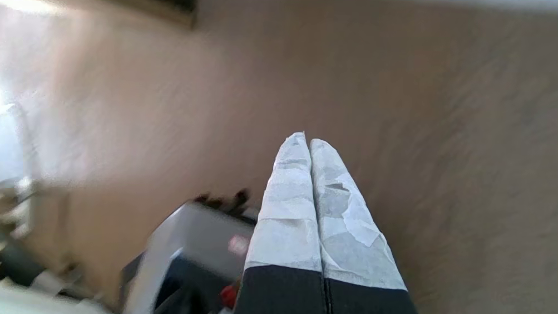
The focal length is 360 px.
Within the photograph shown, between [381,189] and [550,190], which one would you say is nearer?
[550,190]

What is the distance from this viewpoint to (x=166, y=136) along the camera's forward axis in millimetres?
994

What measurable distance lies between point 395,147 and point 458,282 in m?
0.269

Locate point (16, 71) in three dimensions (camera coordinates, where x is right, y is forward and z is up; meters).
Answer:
(-1.031, 1.400, 0.336)

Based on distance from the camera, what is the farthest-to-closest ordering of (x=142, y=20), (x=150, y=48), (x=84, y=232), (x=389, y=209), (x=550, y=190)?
(x=84, y=232) → (x=150, y=48) → (x=142, y=20) → (x=389, y=209) → (x=550, y=190)

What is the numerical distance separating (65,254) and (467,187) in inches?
52.42

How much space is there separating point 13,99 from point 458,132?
1609mm

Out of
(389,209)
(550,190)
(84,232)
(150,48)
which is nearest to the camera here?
(550,190)

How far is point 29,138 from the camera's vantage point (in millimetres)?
1384

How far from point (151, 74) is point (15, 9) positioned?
2.677ft

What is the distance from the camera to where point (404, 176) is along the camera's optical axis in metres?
0.681

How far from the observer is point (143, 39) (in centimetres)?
102.7

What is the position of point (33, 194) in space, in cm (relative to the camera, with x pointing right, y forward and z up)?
(-96.1, 138.0, -14.7)

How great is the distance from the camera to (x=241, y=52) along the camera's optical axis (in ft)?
2.817

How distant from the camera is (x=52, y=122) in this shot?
129.2cm

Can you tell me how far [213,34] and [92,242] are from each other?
824 millimetres

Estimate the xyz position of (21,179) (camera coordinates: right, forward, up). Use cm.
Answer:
(-102.5, 140.9, -9.0)

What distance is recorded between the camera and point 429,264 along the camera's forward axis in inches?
26.14

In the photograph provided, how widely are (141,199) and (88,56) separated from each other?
0.504m

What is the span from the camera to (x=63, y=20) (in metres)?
1.215

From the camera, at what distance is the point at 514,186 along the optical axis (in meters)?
0.594

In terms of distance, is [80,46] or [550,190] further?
[80,46]
